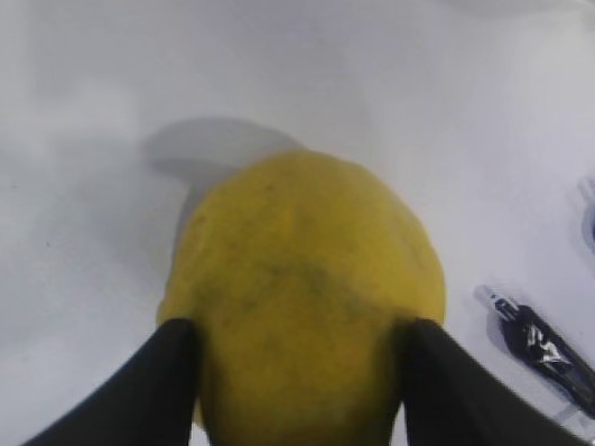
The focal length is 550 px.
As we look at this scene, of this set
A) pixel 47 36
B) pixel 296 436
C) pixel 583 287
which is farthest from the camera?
pixel 583 287

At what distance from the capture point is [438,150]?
17.5 cm

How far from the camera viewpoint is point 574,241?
192 mm

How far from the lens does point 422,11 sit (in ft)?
0.54

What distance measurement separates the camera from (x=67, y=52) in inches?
5.76

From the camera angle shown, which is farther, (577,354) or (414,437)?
(577,354)

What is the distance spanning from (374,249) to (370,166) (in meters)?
0.06

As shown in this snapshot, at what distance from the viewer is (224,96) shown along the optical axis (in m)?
0.16

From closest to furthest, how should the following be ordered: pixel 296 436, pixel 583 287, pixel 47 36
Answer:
pixel 296 436, pixel 47 36, pixel 583 287

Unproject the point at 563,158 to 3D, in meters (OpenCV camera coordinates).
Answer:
(0.088, -0.021, 0.185)

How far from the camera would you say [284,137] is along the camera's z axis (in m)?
0.16

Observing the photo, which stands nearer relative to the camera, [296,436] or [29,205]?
[296,436]

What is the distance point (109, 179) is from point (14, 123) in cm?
2.8

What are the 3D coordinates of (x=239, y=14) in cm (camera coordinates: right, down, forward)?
(-1.6, -5.8, 15.4)

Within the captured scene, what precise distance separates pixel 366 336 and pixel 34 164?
10.4cm

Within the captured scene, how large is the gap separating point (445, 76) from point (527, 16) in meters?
0.03

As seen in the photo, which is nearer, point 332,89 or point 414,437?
point 414,437

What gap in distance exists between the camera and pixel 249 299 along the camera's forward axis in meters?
0.11

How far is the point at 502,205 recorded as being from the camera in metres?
0.18

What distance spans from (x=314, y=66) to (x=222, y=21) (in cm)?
2.9

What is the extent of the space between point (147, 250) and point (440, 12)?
0.11 meters

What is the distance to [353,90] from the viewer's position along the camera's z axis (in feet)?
0.54

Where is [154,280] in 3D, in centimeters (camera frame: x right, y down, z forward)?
(-4.3, 1.7, 16.4)
